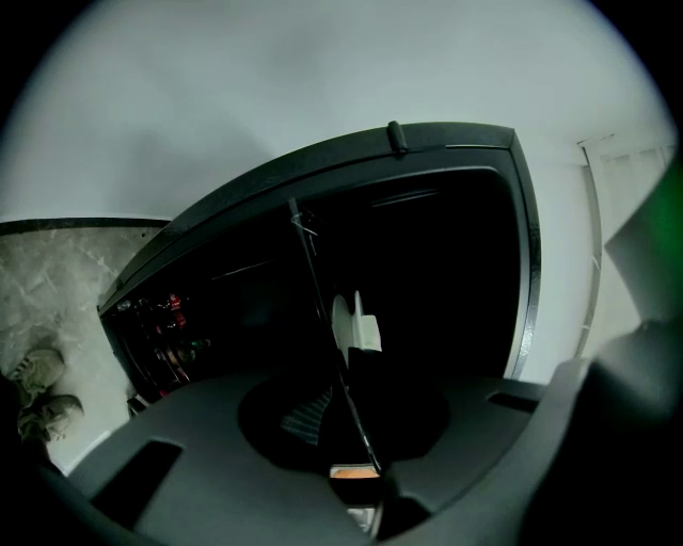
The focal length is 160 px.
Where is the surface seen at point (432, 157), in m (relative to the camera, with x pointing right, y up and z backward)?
(0.056, 0.069, -0.077)

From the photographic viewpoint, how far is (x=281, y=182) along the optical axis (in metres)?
0.087

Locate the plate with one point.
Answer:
(345, 317)

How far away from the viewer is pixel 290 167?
0.085m

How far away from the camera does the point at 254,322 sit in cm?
42.8

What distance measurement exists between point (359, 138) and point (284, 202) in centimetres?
6.3

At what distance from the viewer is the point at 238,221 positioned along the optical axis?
0.095 meters

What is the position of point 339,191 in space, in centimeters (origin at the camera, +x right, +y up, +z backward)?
(0.0, 4.7, -8.7)

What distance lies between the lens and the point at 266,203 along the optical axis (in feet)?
0.299

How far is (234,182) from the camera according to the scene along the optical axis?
8.8 centimetres

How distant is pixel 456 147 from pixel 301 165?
0.098m

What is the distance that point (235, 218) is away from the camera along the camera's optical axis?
94 millimetres

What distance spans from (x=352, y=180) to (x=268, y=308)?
1.390ft

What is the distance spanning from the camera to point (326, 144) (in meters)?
0.081

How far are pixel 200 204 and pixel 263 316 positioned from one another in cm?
39.1

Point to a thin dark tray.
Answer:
[315,287]
